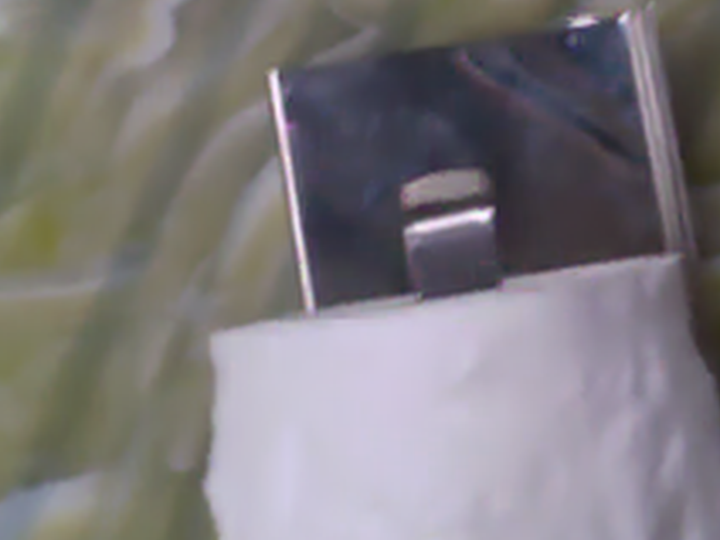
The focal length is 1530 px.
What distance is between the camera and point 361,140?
0.392 m

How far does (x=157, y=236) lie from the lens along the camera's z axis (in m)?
0.407

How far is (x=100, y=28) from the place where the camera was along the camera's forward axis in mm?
410

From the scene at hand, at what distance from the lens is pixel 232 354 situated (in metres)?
0.318

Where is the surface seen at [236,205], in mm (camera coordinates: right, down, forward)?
(-31, -17, 405)

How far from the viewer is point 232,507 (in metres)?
0.321

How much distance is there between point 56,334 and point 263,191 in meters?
0.063

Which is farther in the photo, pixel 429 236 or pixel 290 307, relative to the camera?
pixel 290 307

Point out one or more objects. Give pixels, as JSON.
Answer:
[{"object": "shelf", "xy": [483, 151]}]

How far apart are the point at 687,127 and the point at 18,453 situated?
0.189 meters

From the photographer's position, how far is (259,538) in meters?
0.310

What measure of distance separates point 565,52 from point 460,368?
0.134 metres

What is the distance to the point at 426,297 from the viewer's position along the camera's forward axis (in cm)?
31.1

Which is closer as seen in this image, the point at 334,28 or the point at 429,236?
the point at 429,236

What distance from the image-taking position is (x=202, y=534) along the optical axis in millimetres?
404

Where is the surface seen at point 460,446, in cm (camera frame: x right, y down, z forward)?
(1.8, 3.2, 27.9)

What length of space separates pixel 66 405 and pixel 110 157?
0.210 ft

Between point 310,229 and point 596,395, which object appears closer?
point 596,395
